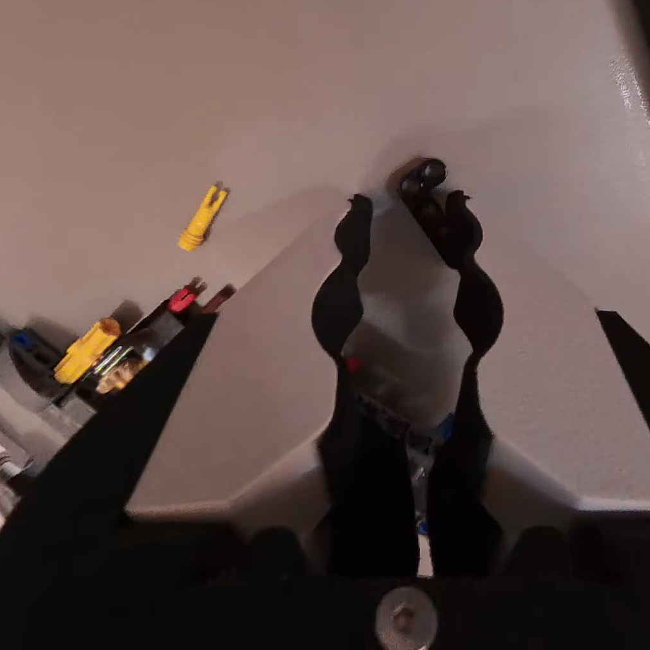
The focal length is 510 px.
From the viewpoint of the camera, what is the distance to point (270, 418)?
0.080 meters

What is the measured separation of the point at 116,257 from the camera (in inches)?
6.70

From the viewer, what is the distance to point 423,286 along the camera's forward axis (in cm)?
15.7

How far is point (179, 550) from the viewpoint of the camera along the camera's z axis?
67mm

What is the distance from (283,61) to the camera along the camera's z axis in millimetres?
140

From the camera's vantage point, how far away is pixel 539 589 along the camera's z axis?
0.053m
